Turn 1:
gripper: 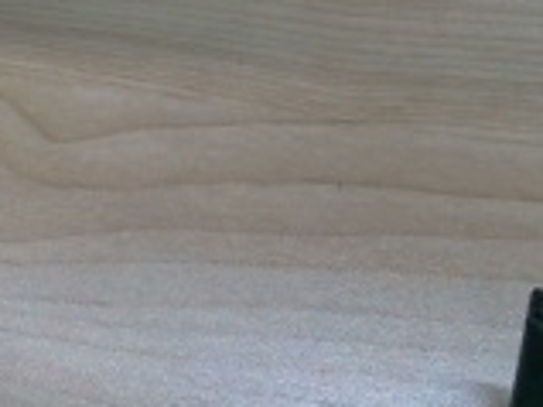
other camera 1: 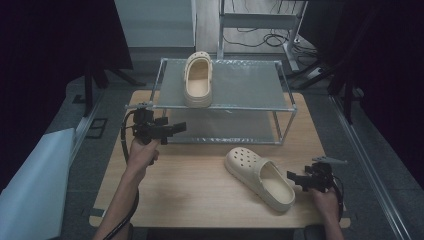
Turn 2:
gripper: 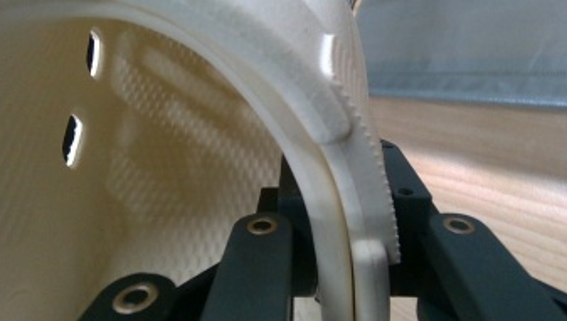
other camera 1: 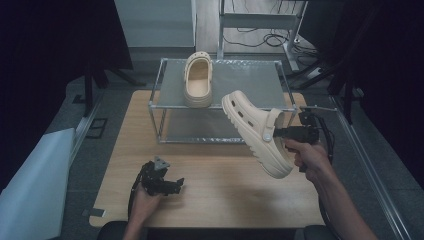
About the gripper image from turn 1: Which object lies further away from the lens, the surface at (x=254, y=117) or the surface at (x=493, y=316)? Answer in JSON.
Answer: {"result": "surface at (x=254, y=117)"}
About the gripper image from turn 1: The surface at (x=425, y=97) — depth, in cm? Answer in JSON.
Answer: {"result_cm": 14.6}
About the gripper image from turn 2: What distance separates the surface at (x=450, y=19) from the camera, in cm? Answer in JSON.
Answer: {"result_cm": 36.1}
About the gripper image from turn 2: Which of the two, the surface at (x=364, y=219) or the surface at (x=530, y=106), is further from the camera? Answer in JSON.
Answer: {"result": "surface at (x=530, y=106)"}
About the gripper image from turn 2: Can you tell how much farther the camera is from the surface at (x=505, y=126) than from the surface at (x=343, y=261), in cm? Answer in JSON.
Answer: {"result_cm": 21.0}
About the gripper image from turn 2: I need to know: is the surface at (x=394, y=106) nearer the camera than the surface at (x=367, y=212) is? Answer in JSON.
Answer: {"result": false}
